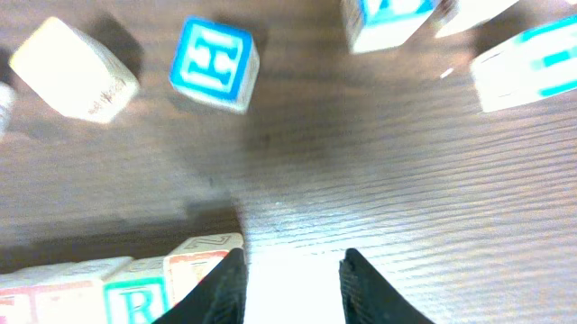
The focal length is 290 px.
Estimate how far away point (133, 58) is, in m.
0.158
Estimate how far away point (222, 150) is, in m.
0.159
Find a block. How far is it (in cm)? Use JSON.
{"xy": [68, 67], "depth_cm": 12.8}
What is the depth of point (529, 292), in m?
0.160
